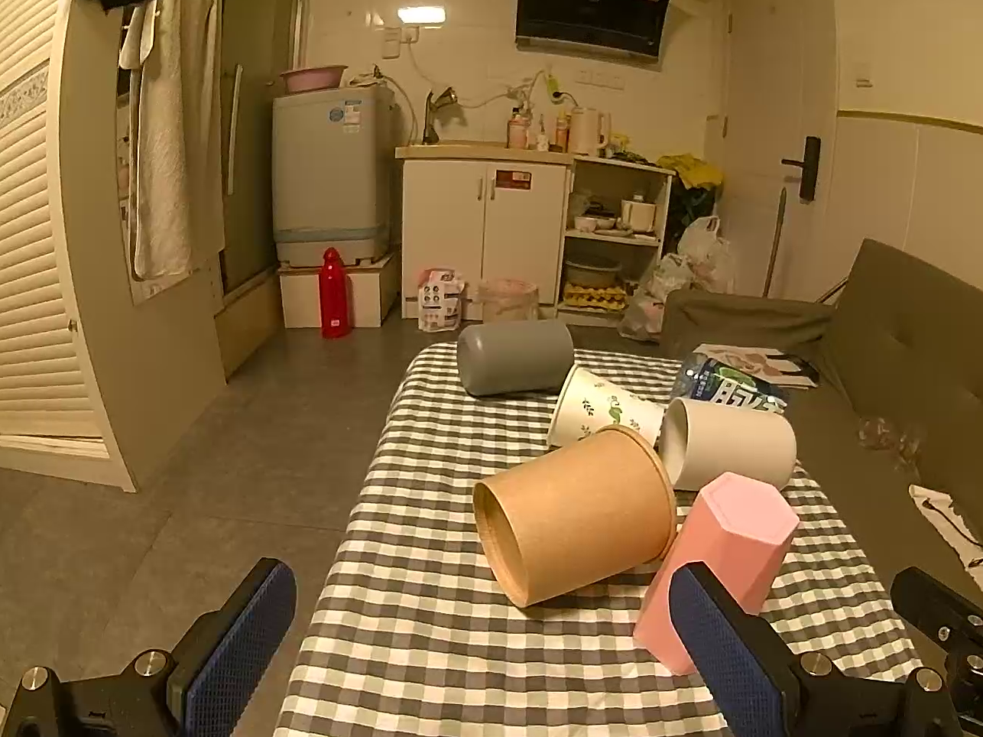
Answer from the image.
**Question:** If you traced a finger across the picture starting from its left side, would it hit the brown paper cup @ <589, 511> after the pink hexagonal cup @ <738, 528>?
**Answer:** no

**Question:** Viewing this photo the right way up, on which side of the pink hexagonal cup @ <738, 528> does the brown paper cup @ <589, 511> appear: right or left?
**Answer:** left

